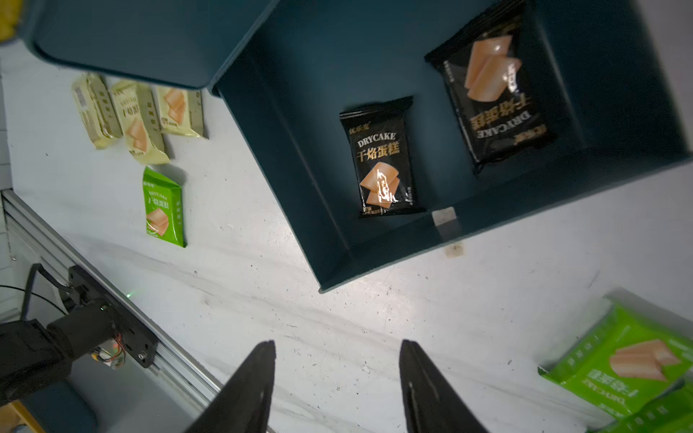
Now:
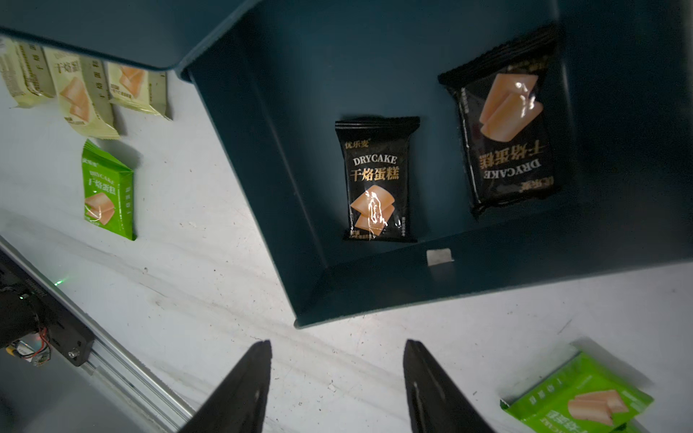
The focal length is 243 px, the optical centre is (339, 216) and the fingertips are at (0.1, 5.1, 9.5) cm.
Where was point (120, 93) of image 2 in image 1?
[168, 123]
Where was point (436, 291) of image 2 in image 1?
[440, 244]
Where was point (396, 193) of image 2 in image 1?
[399, 166]
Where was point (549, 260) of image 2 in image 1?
[544, 199]
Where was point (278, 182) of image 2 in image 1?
[296, 173]
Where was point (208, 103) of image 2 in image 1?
[233, 112]
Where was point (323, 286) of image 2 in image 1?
[344, 261]
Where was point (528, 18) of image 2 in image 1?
out of view
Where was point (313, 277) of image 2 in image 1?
[336, 256]
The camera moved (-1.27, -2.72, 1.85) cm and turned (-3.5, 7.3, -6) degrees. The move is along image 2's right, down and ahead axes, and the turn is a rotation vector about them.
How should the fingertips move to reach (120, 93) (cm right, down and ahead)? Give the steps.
Same point in image 1: (168, 123)
Lens distortion: small
Corrected for the turn = (168, 123) rotated by (3.5, -7.3, 6) degrees = (124, 73)
Parallax in y = 73 - 93 = -20 px
Pixels from centre = 73 - 216 = -143 px
Depth = (focal length * move down - pixels from centre * move ahead) / parallax = (243 * (-2.72) - (-143) * 1.85) / (-20) = (-660.96 - (-264.55)) / (-20) = -396.41 / (-20) = 19.8 cm
Right of the camera ~ -18.0 cm
Down from the camera ~ -9.4 cm
From the fingertips = (right, down, depth) - fingertips = (-18.0, -9.4, 19.8) - (0.1, 5.1, 9.5) = (-18.1, -14.5, 10.3) cm
Between the fingers? no
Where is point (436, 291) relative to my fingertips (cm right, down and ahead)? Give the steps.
Same point in image 1: (440, 244)
Lens distortion: small
Corrected for the turn = (440, 244) rotated by (3.5, -7.3, 6) degrees = (402, 237)
Parallax in y = 237 - 291 = -54 px
Pixels from centre = 237 - 216 = 21 px
Depth = (focal length * move down - pixels from centre * move ahead) / parallax = (243 * (-2.72) - 21 * 1.85) / (-54) = (-660.96 - 38.85) / (-54) = -699.81 / (-54) = 13.0 cm
Right of the camera ~ 5.2 cm
Down from the camera ~ 3.7 cm
From the fingertips = (right, down, depth) - fingertips = (5.2, 3.7, 13.0) - (0.1, 5.1, 9.5) = (5.1, -1.4, 3.5) cm
Between the fingers? no
